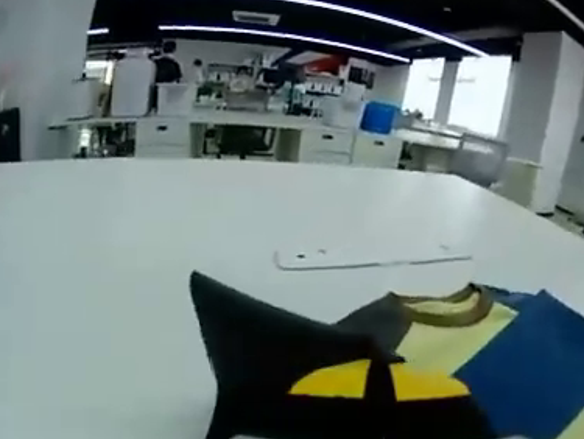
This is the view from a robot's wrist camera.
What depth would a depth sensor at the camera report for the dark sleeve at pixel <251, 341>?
15 centimetres
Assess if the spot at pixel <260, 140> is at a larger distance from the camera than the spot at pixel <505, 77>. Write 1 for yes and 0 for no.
0
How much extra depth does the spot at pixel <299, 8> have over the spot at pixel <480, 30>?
104 centimetres
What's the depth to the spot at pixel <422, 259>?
44 centimetres
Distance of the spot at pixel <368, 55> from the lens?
587 centimetres
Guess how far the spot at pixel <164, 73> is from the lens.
371 centimetres
